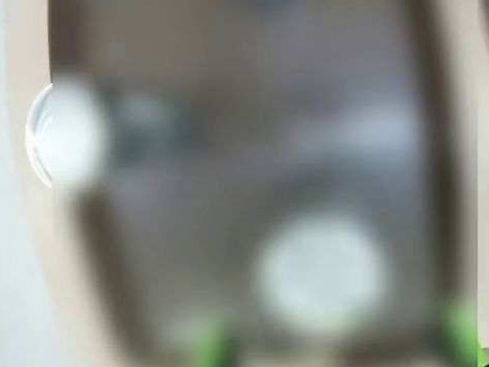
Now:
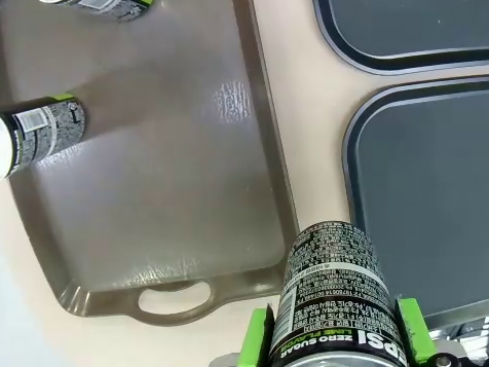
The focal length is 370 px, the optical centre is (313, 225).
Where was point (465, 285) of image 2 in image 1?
out of view
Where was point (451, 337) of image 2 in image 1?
out of view
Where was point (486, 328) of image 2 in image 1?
out of view
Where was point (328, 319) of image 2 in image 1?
moved
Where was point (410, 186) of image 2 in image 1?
out of view
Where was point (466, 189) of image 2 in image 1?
out of view
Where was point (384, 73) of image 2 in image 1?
out of view
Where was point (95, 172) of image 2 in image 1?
[192, 197]
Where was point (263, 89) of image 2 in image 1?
[436, 116]
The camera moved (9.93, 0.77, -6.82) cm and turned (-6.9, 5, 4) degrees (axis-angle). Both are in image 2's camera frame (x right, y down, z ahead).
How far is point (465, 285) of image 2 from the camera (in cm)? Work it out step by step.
Same point in image 1: out of view, so can't triangulate
Estimated depth ~ 39.6 cm
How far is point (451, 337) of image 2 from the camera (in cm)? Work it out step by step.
Same point in image 1: out of view, so can't triangulate
Estimated depth ~ 59.8 cm
